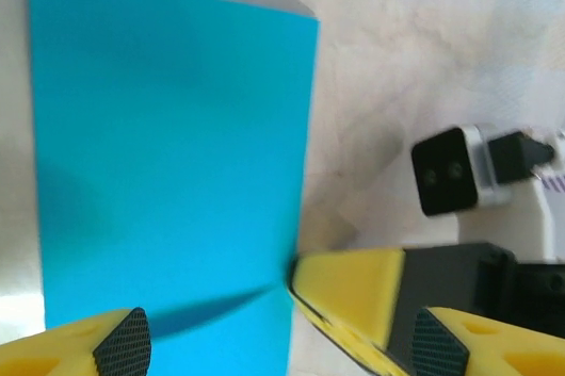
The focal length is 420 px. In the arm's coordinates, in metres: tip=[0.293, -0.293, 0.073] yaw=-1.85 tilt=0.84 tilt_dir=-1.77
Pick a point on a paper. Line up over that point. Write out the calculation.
Paper: pixel (172, 96)
Where the gripper would land: (149, 246)
Gap right in the picture ≈ 0.013 m
Gap up in the picture ≈ 0.043 m
Picture right, in the arm's axes = (cos(yaw), sin(yaw)) = (cos(-1.85), sin(-1.85)) = (-0.276, -0.961)
Picture up, in the arm's axes = (-sin(yaw), cos(yaw)) = (0.961, -0.276)
Move = gap right × picture right + gap up × picture up = 0.013 × (-0.276, -0.961) + 0.043 × (0.961, -0.276) = (0.038, -0.024) m
Goal = tip + move = (0.293, -0.293) + (0.038, -0.024) = (0.331, -0.317) m
Length of the move = √(0.038² + (-0.024)²) = 0.045 m
Already lined up (within 0.02 m)? 0.045 ≥ 0.02, so no
